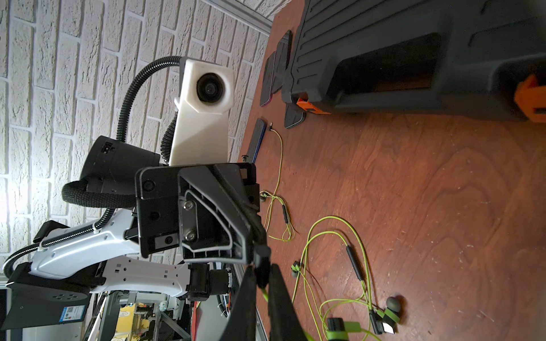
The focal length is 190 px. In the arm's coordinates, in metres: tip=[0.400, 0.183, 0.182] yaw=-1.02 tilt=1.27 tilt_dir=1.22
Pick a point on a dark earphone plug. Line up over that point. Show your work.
Dark earphone plug: at (261, 280)
Where the gripper would land: (441, 266)
Error right in the image ≈ 0.005 m (as if seen from straight overhead; perspective puts the point's pixel left of the landing spot)
Error up in the image ≈ -0.001 m
Image right, in the arm's axes = (cos(yaw), sin(yaw)) = (cos(-1.02), sin(-1.02)) = (0.523, -0.852)
Image up, in the arm's axes = (-sin(yaw), cos(yaw)) = (0.852, 0.523)
Move = error right · image right + error up · image up = 0.005 · (0.523, -0.852) + (-0.001) · (0.852, 0.523) = (0.002, -0.005) m
New position = tip + move = (0.400, 0.183) + (0.002, -0.005) = (0.402, 0.178) m
Length of the move = √(0.002² + (-0.005)²) = 0.005 m
Lined up already (within 0.02 m)? 0.005 < 0.02, so yes
